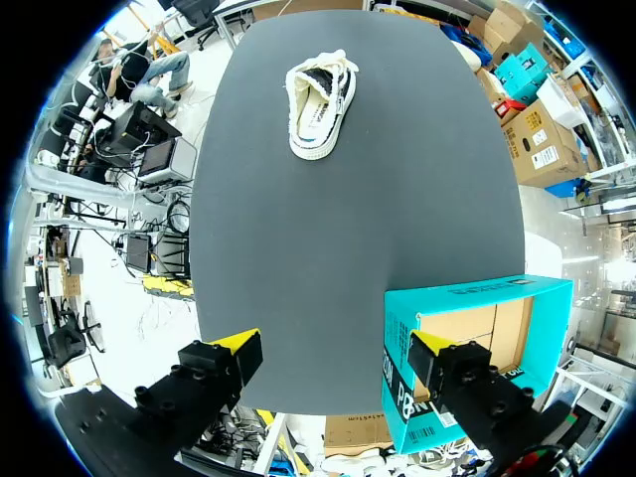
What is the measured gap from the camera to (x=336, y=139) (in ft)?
1.06

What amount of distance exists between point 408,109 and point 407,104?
15 mm

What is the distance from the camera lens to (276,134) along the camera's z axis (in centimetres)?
33.1

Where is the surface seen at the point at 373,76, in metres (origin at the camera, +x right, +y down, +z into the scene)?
(0.091, -0.388, 0.330)

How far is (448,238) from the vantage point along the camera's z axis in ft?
1.06

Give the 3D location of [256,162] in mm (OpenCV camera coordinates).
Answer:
(-133, -161, 331)

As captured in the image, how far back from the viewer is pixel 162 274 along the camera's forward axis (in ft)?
2.70

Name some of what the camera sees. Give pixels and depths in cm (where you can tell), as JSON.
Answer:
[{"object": "shoe", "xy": [320, 102], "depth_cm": 31.6}, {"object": "box", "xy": [512, 332]}]

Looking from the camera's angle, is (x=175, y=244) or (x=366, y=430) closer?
(x=366, y=430)

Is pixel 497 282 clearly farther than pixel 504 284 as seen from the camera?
Yes

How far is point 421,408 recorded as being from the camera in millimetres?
265

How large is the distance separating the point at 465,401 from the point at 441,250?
0.32 meters

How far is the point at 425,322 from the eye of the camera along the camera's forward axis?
0.32m

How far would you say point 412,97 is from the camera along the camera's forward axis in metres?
0.33

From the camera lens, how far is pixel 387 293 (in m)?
0.31

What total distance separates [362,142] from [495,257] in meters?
0.34

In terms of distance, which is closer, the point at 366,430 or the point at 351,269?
the point at 351,269

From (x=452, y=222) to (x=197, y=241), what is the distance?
1.526 ft
